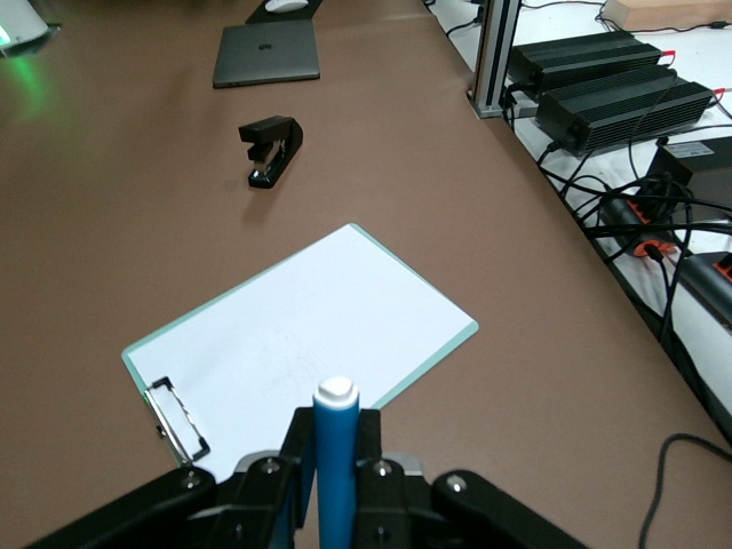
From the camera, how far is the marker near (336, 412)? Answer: I'd say 5.6 inches.
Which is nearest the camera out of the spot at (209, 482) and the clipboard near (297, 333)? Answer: Going with the spot at (209, 482).
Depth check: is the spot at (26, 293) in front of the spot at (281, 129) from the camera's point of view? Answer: Yep
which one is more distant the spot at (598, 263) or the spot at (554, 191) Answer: The spot at (554, 191), it's more distant.
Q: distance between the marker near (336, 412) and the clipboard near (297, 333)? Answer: They're about 13.1 inches apart.
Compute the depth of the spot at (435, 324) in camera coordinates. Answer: 18.6 inches or so.
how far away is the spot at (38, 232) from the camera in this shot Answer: Roughly 23.2 inches.
